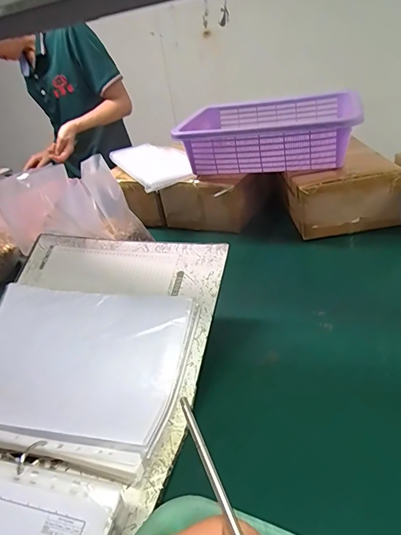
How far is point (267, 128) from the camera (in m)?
0.82
